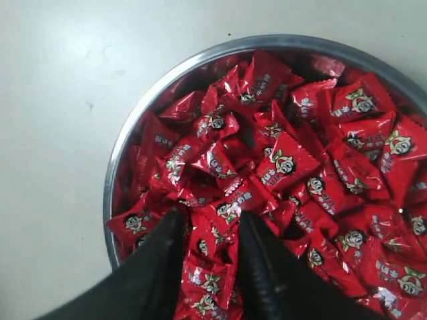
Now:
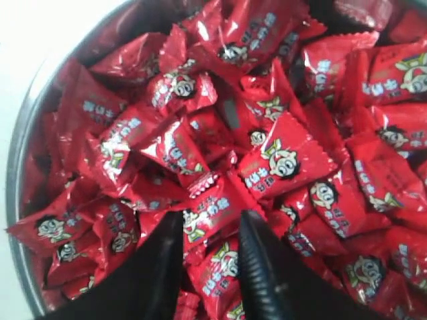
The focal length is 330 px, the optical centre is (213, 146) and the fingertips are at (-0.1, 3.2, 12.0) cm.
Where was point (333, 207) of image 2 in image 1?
[323, 193]
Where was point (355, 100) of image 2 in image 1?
[328, 121]
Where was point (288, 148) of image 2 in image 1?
[287, 154]
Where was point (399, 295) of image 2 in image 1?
[377, 253]
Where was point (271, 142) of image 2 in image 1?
[275, 151]
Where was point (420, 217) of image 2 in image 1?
[381, 194]
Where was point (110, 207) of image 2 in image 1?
[171, 208]
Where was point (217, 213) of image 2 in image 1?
[244, 202]
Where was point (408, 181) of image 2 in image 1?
[368, 169]
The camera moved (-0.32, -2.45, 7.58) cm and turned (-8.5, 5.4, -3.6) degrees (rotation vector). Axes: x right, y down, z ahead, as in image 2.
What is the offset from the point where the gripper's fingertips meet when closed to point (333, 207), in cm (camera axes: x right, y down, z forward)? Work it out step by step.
In image 1: (323, 193)
Lens distortion: small
With the camera's turn undone = (323, 193) rotated by (8.5, -5.4, 3.6) degrees = (287, 149)
Parallax in y = 149 - 207 = -58 px
Pixels from centre = 149 - 146 = 3 px
Depth = (focal length × move down - pixels from centre × move ahead) / parallax = (330 × (-2.45) - 3 × 7.58) / (-58) = (-808.5 - 22.74) / (-58) = -831.24 / (-58) = 14.3 cm
Right of the camera = (x - centre x) × depth / focal length = (333 - 213) × 14.3 / 330 = 5.2 cm
Down from the camera = (y - centre y) × depth / focal length = (207 - 146) × 14.3 / 330 = 2.6 cm
Offset = (right, down, depth) - fingertips = (5.2, 2.6, 14.3) - (-0.1, 3.2, 12.0) = (5.3, -0.6, 2.3) cm
Is that point where the fingertips would close? no
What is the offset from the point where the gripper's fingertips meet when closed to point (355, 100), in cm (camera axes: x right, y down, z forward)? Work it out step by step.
In image 1: (328, 121)
Lens distortion: small
With the camera's turn undone = (328, 121) rotated by (8.5, -5.4, 3.6) degrees = (299, 79)
Parallax in x = 299 - 355 = -56 px
Pixels from centre = 299 - 213 = 86 px
Depth = (focal length × move right - pixels from centre × move ahead) / parallax = (330 × (-0.32) - 86 × 7.58) / (-56) = (-105.6 - 651.88) / (-56) = -757.48 / (-56) = 13.5 cm
Right of the camera = (x - centre x) × depth / focal length = (355 - 213) × 13.5 / 330 = 5.8 cm
Down from the camera = (y - centre y) × depth / focal length = (100 - 146) × 13.5 / 330 = -1.9 cm
Offset = (right, down, depth) - fingertips = (5.8, -1.9, 13.5) - (-0.1, 3.2, 12.0) = (5.9, -5.1, 1.5) cm
Is that point where the fingertips would close? no
